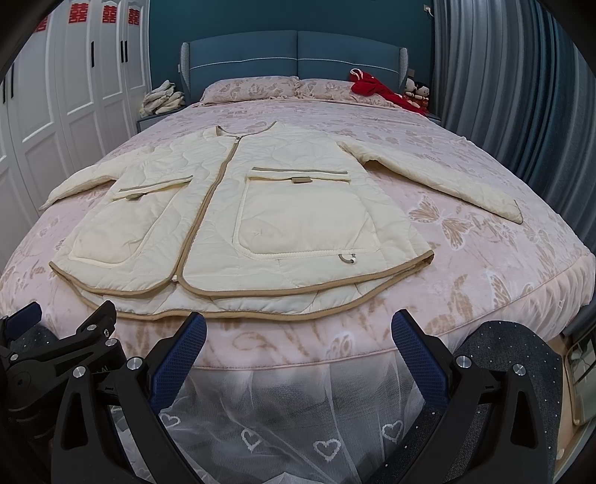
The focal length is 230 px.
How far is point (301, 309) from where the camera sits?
0.19 m

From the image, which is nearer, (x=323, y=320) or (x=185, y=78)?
(x=323, y=320)

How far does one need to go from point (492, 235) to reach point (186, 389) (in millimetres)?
445

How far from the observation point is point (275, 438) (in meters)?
0.13

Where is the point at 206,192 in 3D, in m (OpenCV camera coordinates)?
(-0.136, -0.086, 0.311)

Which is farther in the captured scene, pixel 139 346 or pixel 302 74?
pixel 302 74

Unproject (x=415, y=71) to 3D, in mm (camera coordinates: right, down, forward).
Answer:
(1079, -1667, 1451)

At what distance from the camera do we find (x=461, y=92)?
3.769ft

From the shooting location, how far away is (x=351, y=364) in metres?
0.17

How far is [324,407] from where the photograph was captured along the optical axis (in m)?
0.14

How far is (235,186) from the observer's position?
12.78 inches

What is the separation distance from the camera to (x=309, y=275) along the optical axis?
0.20 meters

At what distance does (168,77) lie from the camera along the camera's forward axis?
136.6 cm

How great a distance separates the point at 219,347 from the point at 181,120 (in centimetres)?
113.9

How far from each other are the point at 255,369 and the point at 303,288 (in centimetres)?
7.8

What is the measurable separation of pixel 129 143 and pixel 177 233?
78.6 centimetres

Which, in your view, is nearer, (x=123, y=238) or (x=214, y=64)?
(x=123, y=238)

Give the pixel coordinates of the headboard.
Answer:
[298, 48]
